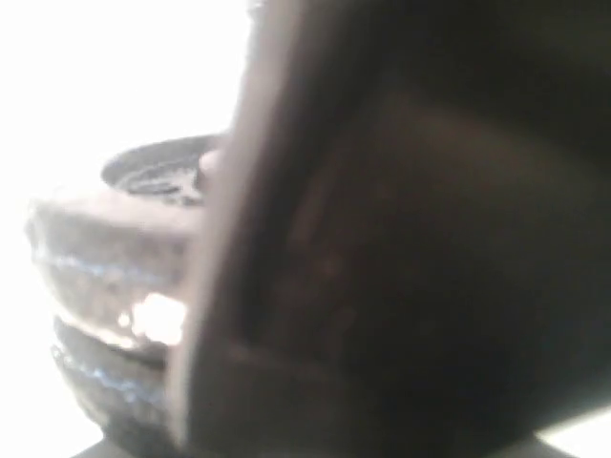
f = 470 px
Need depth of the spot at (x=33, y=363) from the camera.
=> Looks like 22 centimeters.
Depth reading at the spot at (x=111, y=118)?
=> Around 22 centimeters.
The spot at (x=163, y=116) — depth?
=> 21 centimeters.
